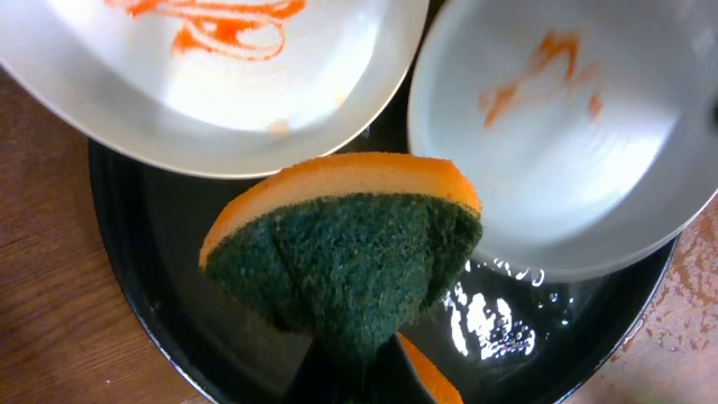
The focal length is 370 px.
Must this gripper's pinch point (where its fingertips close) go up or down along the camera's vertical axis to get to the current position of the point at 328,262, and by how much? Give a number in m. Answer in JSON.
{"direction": "up", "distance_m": 0.022}

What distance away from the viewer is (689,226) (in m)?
0.29

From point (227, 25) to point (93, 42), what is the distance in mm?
59

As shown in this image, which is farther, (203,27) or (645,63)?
(645,63)

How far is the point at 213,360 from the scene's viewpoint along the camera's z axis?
0.20 meters

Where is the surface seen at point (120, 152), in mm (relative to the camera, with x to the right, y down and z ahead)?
(-107, -23, 161)

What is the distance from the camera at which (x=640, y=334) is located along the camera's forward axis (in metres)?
0.29

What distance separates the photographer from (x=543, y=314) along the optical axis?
0.26 m

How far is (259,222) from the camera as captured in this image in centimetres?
6.8

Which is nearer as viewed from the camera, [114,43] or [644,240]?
[114,43]

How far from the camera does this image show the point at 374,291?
7.2cm

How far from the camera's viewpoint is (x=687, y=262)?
0.966 ft

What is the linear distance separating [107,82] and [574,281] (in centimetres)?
30.4

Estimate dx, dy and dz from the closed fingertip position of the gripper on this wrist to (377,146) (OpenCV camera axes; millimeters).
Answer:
(11, -67, 118)

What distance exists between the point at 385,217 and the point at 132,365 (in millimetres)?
201

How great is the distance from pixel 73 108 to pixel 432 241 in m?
0.17

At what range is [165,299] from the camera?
0.19 m

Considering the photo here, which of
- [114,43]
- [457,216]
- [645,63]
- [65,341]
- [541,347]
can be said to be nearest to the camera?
[457,216]

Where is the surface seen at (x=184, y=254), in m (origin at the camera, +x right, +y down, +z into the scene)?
(-0.093, 0.027, 0.192)

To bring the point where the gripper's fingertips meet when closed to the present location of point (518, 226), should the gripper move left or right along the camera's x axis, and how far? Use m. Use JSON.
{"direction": "right", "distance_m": 0.101}

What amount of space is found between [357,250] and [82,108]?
6.09 inches

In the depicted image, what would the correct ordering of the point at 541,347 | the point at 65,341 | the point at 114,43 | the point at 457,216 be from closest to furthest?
the point at 457,216
the point at 114,43
the point at 65,341
the point at 541,347

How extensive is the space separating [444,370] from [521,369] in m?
0.06

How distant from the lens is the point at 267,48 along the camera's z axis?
18.0 cm

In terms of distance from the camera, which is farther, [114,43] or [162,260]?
[162,260]

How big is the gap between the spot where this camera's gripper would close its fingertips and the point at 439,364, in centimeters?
17.5

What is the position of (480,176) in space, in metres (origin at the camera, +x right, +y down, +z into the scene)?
(0.072, -0.016, 0.220)
